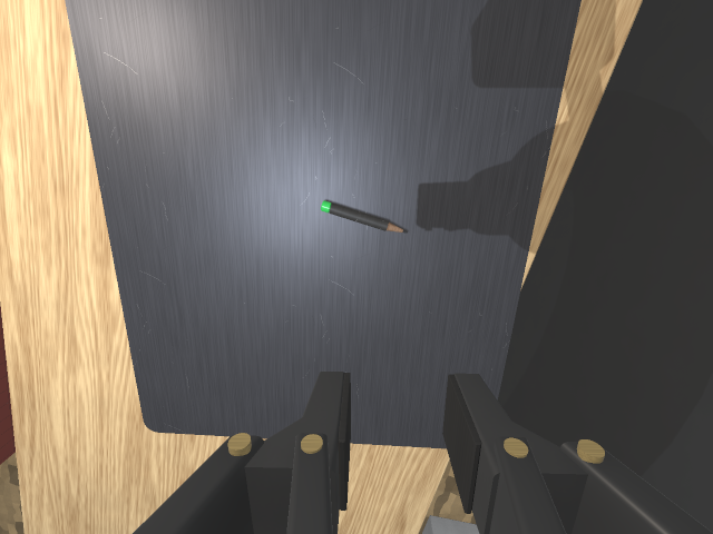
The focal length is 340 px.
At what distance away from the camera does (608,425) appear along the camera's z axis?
59.2cm

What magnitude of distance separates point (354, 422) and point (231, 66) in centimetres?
39.5

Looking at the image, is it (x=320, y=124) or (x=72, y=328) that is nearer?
(x=320, y=124)

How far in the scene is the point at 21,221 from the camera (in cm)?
34.2

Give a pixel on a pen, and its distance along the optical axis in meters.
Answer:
(359, 217), 0.320 meters

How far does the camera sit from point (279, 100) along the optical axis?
30.0cm

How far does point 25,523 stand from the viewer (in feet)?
1.567

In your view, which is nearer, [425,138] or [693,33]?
[425,138]

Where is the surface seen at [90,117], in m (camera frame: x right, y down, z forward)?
(-0.244, -0.137, 0.309)

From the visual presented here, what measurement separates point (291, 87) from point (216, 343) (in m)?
0.276

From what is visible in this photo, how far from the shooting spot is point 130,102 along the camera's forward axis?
0.304 meters

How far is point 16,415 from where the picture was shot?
0.418m

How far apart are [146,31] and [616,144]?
2.852 ft

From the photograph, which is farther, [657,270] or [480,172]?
[657,270]

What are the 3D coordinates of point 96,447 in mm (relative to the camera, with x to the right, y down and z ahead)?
(-333, 232, 431)

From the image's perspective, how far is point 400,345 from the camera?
373mm

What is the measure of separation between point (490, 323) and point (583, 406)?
1.543 feet

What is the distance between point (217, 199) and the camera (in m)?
0.329
